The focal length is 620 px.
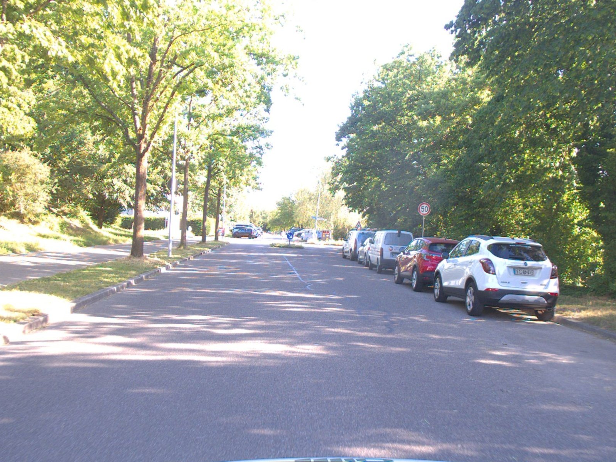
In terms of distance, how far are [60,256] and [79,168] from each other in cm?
1338

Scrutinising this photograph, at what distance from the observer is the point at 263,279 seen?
1918 cm

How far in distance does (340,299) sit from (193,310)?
374cm

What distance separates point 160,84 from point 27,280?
10.6 m

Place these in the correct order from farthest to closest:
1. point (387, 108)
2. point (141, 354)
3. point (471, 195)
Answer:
point (387, 108), point (471, 195), point (141, 354)

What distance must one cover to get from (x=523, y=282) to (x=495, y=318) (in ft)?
2.89

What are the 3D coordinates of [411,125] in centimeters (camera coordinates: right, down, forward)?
(595, -577, 3550)

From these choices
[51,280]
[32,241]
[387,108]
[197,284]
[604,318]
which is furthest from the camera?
[387,108]

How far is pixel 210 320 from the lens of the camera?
10357 millimetres

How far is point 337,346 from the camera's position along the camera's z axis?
8.37m

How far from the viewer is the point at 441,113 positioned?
26.8 m

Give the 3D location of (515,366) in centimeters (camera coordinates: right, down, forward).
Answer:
(257, 160, 771)

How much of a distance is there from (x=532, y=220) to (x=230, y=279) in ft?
31.2

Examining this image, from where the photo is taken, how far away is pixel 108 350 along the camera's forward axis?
7.82m

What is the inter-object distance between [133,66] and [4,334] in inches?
234

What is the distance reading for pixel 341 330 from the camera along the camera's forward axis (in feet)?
31.6

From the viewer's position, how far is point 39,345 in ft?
26.3

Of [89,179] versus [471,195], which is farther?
[89,179]

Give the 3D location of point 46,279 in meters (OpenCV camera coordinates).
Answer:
(-6.17, 1.09, 14.68)

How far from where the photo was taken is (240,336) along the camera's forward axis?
901 cm

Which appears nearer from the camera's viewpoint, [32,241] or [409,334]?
[409,334]

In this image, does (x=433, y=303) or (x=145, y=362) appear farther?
(x=433, y=303)

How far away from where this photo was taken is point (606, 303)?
1542cm
